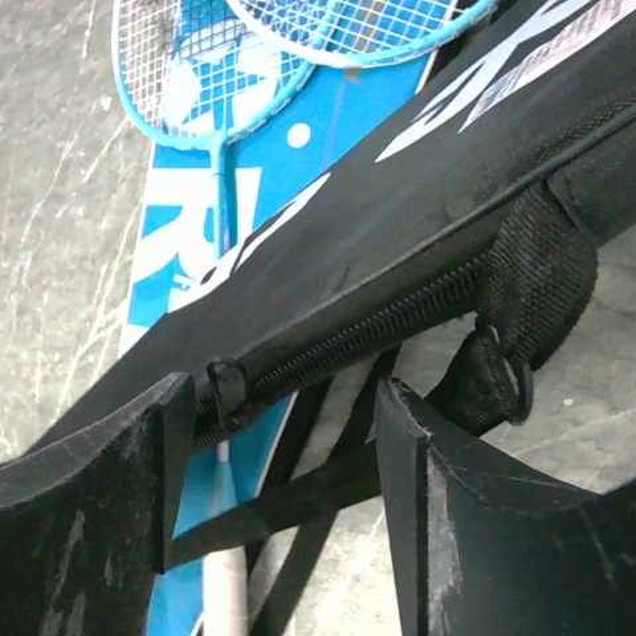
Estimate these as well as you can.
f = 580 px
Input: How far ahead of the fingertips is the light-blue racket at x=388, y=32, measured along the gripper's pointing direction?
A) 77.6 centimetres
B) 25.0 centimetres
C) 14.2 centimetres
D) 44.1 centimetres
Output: B
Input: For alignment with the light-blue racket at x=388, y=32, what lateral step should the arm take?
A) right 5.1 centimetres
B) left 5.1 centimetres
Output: A
